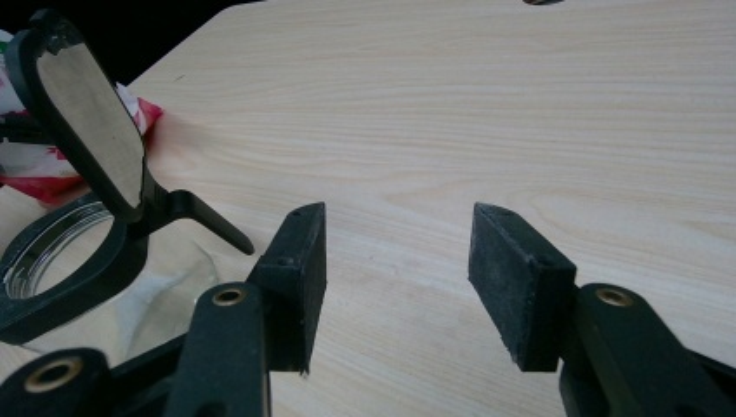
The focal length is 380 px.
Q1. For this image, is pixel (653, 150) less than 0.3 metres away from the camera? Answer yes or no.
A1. Yes

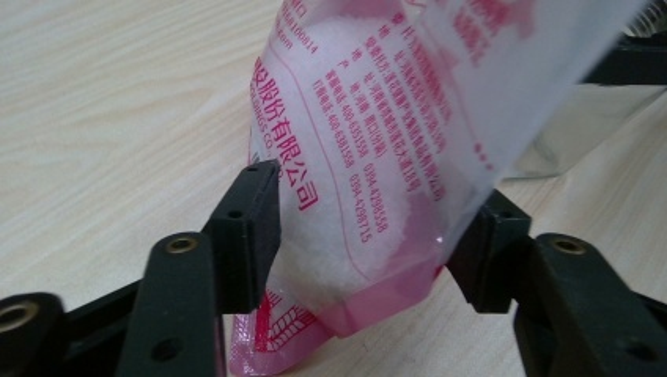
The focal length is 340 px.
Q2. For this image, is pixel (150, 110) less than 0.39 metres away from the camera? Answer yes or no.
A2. Yes

